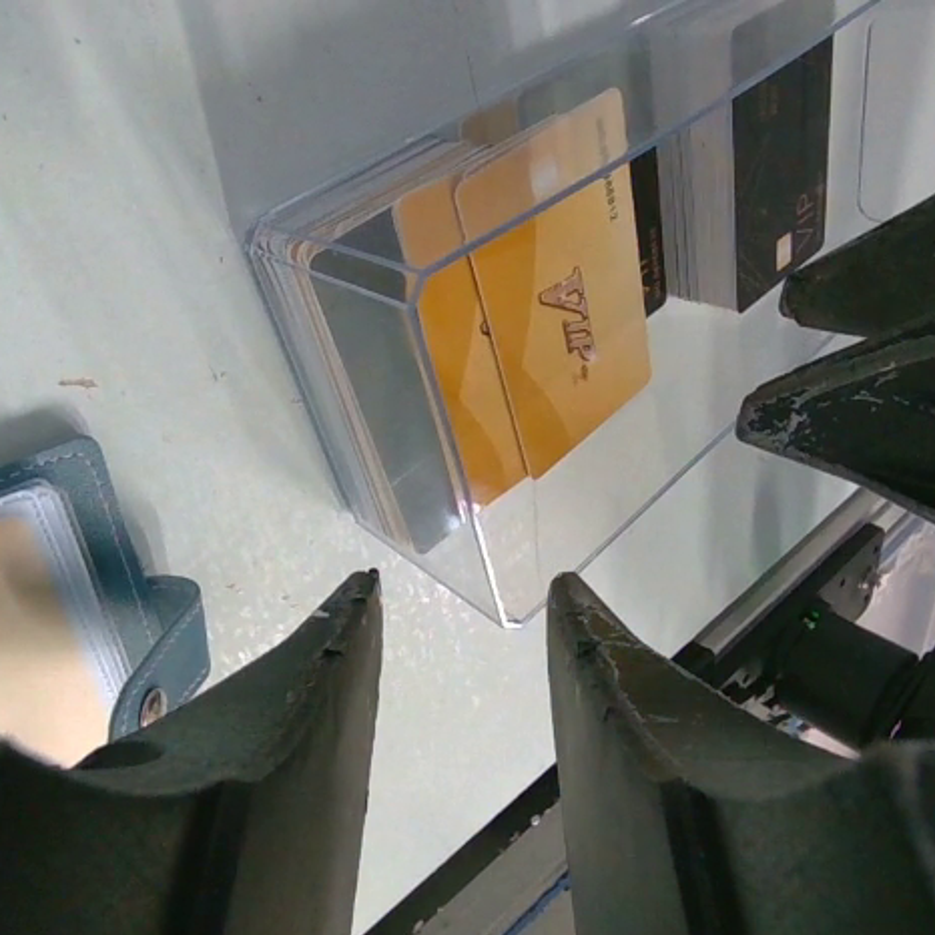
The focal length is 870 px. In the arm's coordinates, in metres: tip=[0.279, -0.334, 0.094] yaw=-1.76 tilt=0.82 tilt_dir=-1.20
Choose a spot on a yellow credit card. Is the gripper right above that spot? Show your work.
Yellow credit card: at (558, 269)
Spot straight below the gripper: (223, 443)
Gap right in the image ≈ 0.080 m
Gap up in the image ≈ 0.034 m
Image right, in the arm's axes = (cos(yaw), sin(yaw)) = (cos(-1.76), sin(-1.76)) = (-0.188, -0.982)
Image up, in the arm's axes = (-sin(yaw), cos(yaw)) = (0.982, -0.188)
Move = gap right * image right + gap up * image up = 0.080 * (-0.188, -0.982) + 0.034 * (0.982, -0.188) = (0.018, -0.085) m
New position = tip + move = (0.279, -0.334) + (0.018, -0.085) = (0.297, -0.419) m
Length of the move = sqrt(0.018^2 + (-0.085)^2) = 0.087 m
Lined up (within 0.02 m)? 0.087 >= 0.02, so no
